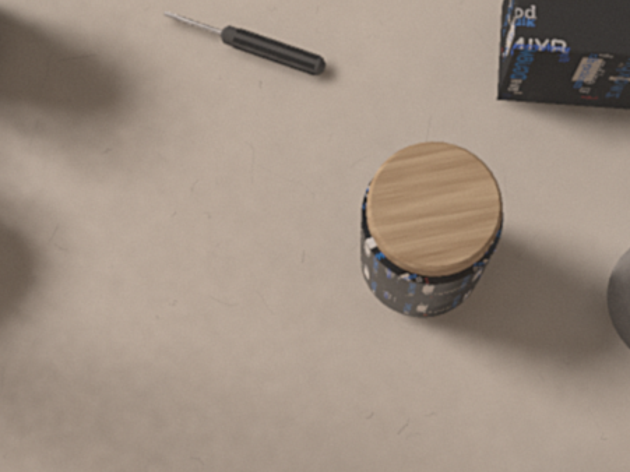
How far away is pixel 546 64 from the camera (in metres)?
0.564

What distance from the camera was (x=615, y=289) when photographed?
1.843 feet

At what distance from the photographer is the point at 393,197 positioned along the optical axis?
19.01 inches

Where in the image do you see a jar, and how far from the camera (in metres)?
(429, 228), 0.478 metres

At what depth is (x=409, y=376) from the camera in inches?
22.55

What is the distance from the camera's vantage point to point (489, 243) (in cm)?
47.6

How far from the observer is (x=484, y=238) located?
47.5 cm

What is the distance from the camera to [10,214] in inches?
24.08

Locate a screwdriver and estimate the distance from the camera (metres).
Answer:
[263,46], 0.622 metres

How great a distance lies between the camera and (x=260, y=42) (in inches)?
24.49

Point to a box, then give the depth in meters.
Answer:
(616,28), 0.548 meters
